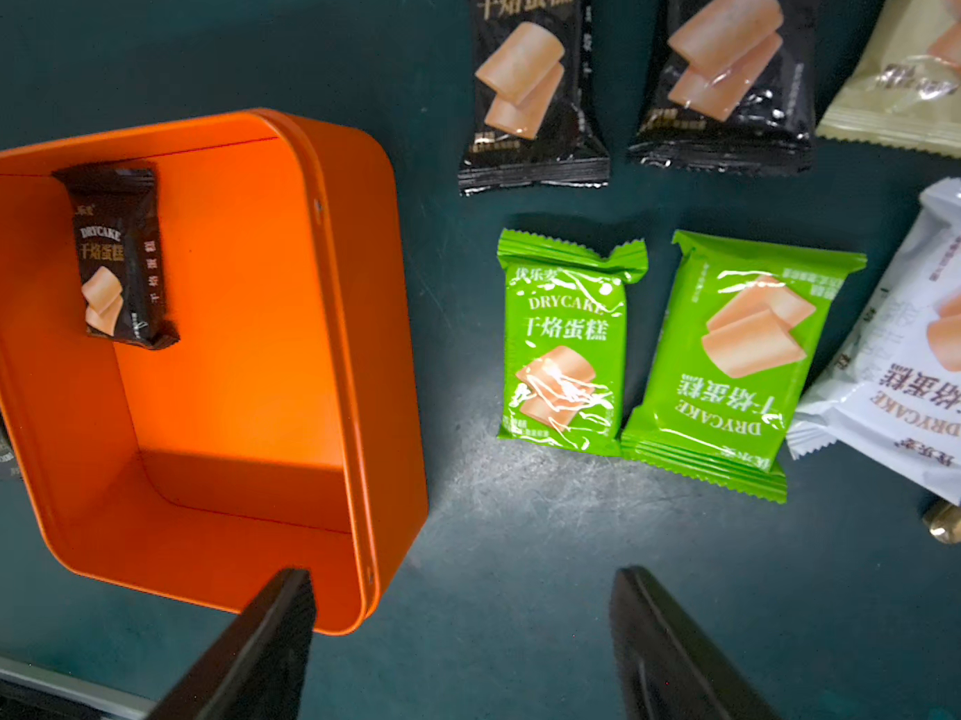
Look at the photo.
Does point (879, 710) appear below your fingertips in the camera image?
Yes.
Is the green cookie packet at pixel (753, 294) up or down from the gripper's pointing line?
Up.
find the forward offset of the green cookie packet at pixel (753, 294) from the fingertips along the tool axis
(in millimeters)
About 79 mm.
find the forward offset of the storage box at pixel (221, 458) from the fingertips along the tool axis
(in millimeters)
About 145 mm.
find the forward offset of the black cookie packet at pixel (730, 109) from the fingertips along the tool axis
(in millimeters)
About 92 mm.
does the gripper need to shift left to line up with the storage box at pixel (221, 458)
Yes.
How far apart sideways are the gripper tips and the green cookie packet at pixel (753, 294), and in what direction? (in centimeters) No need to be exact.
9 cm right.
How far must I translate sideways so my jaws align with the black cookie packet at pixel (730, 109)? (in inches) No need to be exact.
3 in right.
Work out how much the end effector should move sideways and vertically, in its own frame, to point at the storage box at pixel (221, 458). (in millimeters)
132 mm left, 87 mm down.
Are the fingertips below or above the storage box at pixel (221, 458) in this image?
Below.
